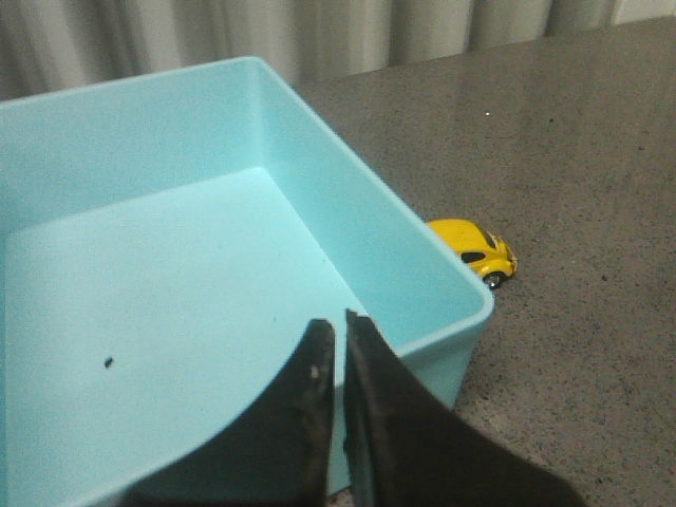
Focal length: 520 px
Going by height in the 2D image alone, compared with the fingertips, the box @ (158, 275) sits higher.
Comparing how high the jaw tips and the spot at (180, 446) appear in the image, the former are higher.
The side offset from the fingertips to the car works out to 94 mm right.
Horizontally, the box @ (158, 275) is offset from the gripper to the left.
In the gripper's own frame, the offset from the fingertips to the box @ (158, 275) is 126 mm left, 89 mm down and 247 mm forward.
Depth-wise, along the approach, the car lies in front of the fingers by 224 mm.
